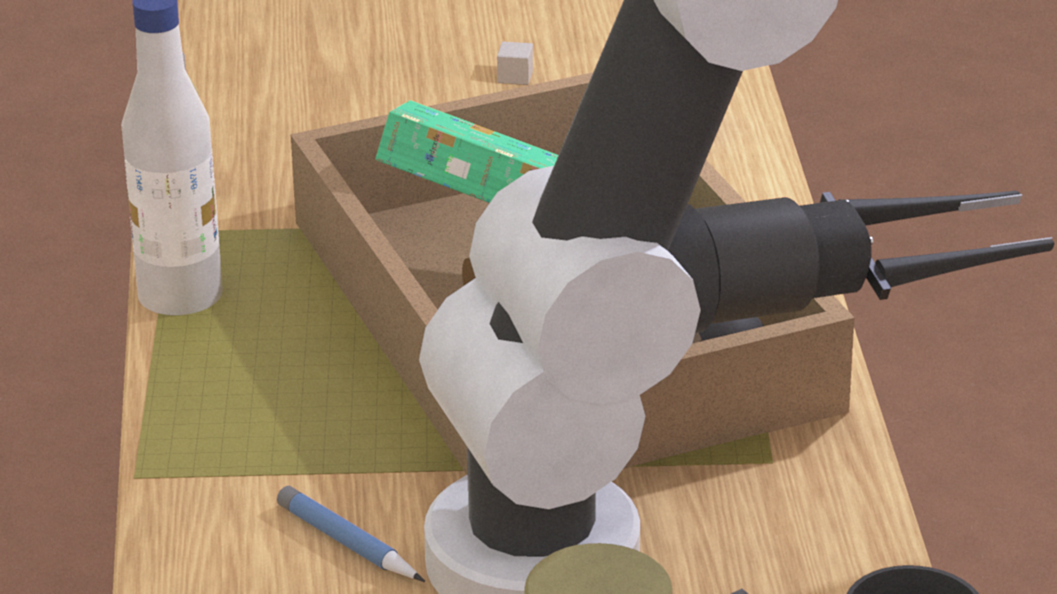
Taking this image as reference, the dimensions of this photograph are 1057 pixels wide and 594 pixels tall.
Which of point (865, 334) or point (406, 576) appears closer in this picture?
point (406, 576)

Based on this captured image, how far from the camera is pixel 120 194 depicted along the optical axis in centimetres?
367.3

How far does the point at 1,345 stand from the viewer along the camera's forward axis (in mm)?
3389

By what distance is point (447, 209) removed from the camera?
2217 millimetres

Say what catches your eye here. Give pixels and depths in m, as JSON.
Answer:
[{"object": "cube", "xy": [514, 63], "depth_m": 2.376}]

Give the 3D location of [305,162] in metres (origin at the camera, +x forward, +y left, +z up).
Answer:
(2.146, 0.160, 0.097)

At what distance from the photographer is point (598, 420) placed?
174.5 centimetres

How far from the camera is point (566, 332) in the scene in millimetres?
1703

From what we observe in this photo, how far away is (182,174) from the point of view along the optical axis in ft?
6.70

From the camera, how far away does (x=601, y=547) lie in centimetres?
168.3

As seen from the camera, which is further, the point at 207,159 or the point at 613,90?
the point at 207,159

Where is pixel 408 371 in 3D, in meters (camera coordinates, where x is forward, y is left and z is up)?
(2.012, 0.081, -0.050)

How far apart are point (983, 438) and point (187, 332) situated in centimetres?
134.8

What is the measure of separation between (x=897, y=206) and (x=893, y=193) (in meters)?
1.82

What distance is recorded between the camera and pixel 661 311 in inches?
67.76

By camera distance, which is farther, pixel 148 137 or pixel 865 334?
pixel 865 334

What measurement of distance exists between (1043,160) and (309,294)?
1.79 metres

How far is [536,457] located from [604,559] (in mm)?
95
